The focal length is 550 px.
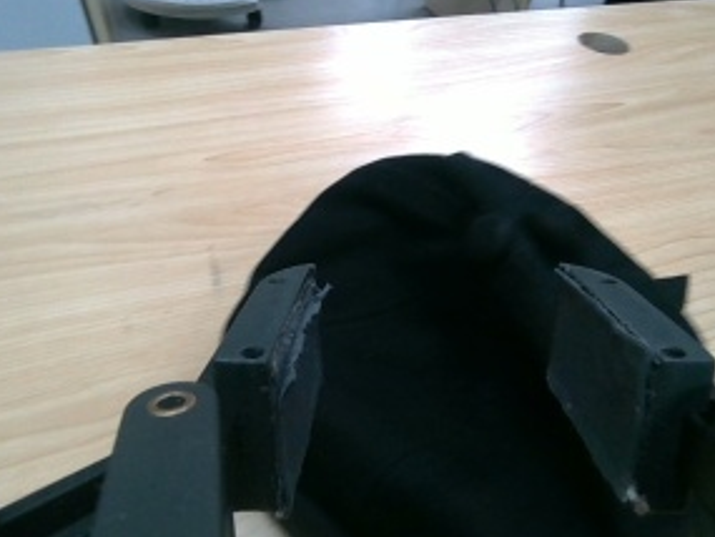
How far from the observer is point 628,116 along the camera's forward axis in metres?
0.415

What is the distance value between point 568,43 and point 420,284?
41.7 centimetres

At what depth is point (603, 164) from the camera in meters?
0.365

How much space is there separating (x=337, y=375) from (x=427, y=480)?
0.047 metres

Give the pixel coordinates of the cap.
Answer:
(450, 390)

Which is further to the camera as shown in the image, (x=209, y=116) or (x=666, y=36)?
(x=666, y=36)

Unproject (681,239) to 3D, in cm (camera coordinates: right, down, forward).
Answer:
(19.2, -1.7, 31.4)

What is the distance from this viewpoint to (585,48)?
19.59 inches

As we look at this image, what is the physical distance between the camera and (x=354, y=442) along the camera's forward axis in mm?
177

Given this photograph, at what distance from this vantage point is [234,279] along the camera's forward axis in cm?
27.3

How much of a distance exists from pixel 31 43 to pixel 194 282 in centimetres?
115.9

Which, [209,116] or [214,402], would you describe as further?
[209,116]

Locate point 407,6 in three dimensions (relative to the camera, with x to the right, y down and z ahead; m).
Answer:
(0.190, -0.984, 2.047)

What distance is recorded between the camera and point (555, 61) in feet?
1.562

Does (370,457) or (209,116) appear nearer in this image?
(370,457)

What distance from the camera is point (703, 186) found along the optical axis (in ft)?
1.162

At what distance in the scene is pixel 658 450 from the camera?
72 millimetres

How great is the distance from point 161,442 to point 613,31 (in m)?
0.607
